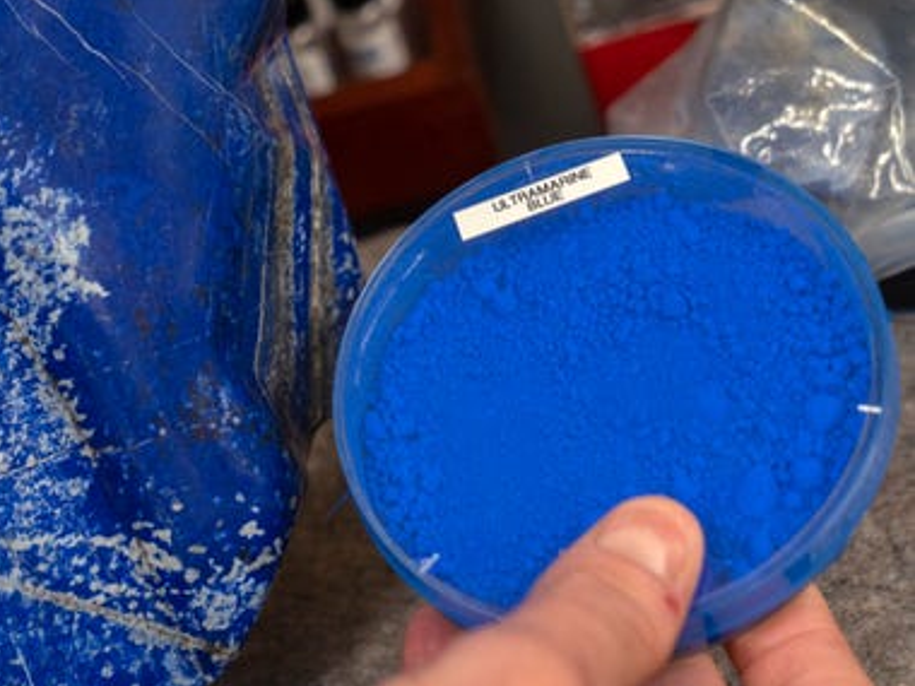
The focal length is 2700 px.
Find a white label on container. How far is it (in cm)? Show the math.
Location: (540, 196)
Opposite edges: (458, 227), (627, 164)
Span in the image = √((627 − 458)² + (227 − 164)²) = 180 px
True span ≈ 3.0 cm
Depth = focal length × true span ÷ span in the image = 2700 × 3.0 ÷ 180 = 45.0 cm
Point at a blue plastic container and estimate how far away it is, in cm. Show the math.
Location: (615, 374)
Opposite edges: (335, 403), (889, 350)
Span in the image = √((889 − 335)² + (403 − 350)²) = 557 px
True span ≈ 9.0 cm
Depth = focal length × true span ÷ span in the image = 2700 × 9.0 ÷ 557 = 43.6 cm
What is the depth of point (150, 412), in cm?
45.6
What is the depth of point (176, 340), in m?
0.455
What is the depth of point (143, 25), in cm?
45.5
